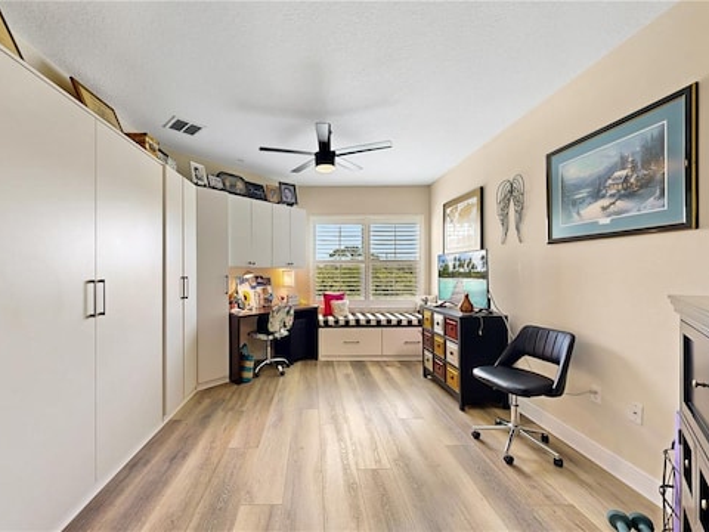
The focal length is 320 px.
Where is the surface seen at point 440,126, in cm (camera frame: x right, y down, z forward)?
(75, -127, 307)

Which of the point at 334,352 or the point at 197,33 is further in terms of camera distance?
the point at 334,352

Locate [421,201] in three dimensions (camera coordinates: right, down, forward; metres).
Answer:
(0.97, -1.00, 5.18)

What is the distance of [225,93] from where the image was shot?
2.29 m

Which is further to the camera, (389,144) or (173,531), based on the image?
(389,144)

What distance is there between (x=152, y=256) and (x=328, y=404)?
1.99 metres

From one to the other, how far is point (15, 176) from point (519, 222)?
336 centimetres

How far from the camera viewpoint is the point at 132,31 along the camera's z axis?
1.64 meters

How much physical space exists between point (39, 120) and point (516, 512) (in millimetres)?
2932

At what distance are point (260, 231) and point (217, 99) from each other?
185 cm

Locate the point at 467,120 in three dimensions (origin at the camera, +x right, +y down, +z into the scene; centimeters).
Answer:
(95, -127, 298)

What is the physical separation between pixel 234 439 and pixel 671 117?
10.6ft

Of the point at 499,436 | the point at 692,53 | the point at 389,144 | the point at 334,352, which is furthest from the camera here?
the point at 334,352

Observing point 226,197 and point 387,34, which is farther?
point 226,197

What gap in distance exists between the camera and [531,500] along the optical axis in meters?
1.88

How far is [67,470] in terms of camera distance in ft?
4.62

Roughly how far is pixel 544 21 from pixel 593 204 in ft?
3.70

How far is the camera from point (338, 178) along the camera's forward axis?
15.0ft

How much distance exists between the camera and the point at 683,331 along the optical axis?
1.34m

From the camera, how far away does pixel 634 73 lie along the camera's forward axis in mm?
2022

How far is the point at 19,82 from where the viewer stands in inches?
44.8

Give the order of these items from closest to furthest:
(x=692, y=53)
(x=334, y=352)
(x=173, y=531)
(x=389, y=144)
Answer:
1. (x=173, y=531)
2. (x=692, y=53)
3. (x=389, y=144)
4. (x=334, y=352)

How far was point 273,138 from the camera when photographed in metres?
3.15
